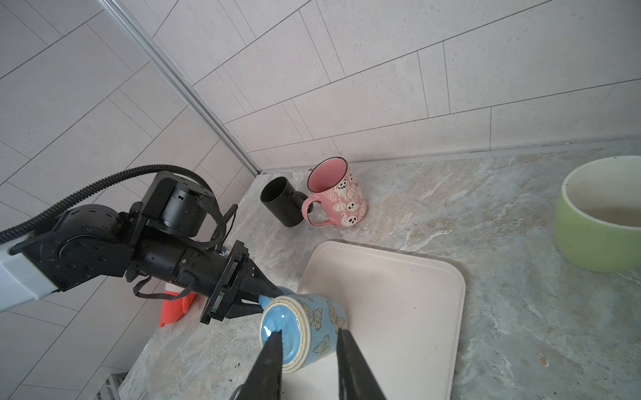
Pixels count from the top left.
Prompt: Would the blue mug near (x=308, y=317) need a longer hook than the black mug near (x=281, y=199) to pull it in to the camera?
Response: No.

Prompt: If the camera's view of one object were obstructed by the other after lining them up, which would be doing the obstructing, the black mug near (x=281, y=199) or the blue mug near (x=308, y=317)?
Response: The blue mug.

